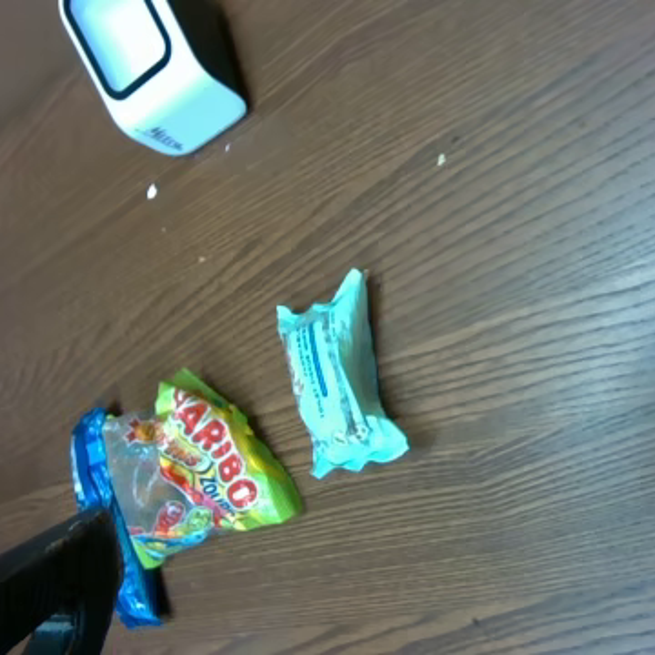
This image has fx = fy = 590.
Operator: Estimate the straight-line distance from the gripper tips to the white barcode scanner at (155, 48). Reply in plain English.
Robot: I estimate 42.0 cm.
